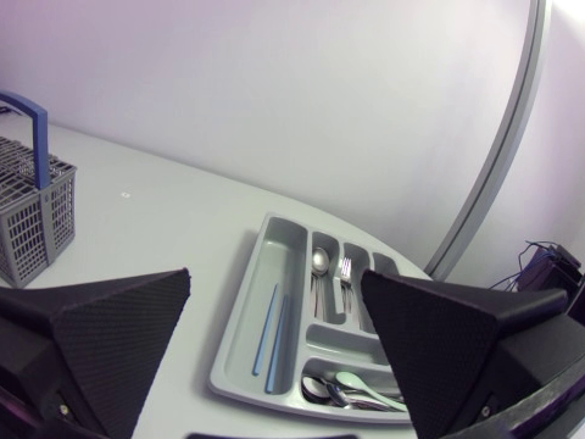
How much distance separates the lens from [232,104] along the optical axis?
26.97 inches

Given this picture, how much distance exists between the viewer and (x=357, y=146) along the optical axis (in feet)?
2.489

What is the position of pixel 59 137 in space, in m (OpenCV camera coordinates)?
(-0.687, -0.235, 0.576)

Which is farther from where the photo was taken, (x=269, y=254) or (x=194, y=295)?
(x=269, y=254)

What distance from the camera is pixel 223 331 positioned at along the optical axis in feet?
1.052

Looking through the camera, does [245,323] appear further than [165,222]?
No

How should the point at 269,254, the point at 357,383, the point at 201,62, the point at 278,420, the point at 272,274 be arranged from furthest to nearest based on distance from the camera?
the point at 201,62
the point at 269,254
the point at 272,274
the point at 357,383
the point at 278,420

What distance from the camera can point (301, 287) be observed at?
0.393 meters

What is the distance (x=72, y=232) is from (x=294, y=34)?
670 millimetres

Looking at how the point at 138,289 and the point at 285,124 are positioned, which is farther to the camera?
the point at 285,124

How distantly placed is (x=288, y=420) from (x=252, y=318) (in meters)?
0.149

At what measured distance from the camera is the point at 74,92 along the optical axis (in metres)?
0.606

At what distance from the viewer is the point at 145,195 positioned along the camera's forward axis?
51.9cm

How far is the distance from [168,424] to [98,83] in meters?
0.871

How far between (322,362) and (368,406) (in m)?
0.084

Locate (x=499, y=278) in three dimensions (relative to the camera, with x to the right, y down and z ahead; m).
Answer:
(0.970, 0.289, 1.016)

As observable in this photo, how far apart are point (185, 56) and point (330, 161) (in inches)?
19.89

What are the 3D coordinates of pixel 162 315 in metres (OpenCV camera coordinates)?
(-0.040, 0.031, 0.076)

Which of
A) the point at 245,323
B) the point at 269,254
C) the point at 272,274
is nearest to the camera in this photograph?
the point at 245,323

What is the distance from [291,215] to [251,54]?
1.432ft

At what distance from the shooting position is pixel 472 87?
67.5 centimetres

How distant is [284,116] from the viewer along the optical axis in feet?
2.325

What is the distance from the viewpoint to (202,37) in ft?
1.937
